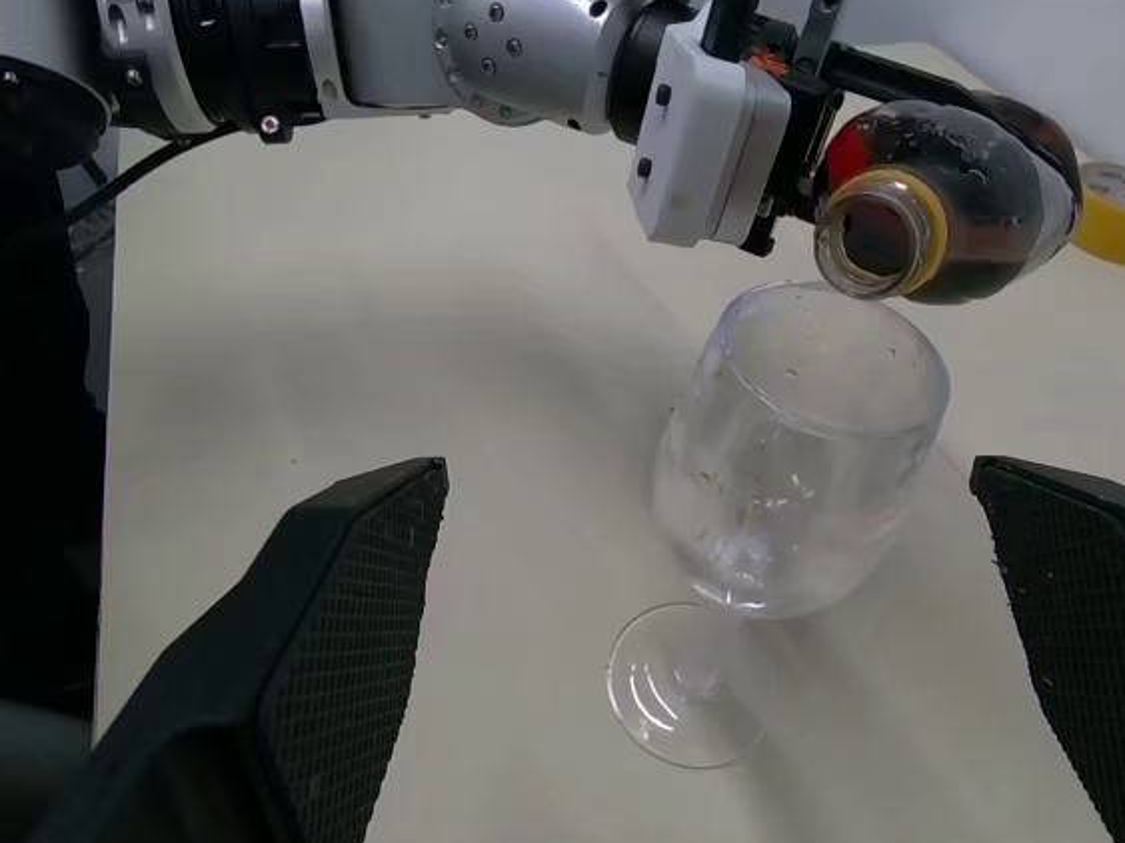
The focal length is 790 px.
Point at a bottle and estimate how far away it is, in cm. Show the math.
Position in the image: (940, 208)
Opposite edges: (948, 106), (948, 302)
Span in the image = 302 − 106 = 196 px
Physical span ≈ 5.0 cm
Depth = focal length × physical span / span in the image = 790 × 5.0 / 196 = 20.2 cm
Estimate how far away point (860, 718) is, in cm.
31.0
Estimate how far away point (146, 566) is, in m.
0.32
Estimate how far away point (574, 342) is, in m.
0.44
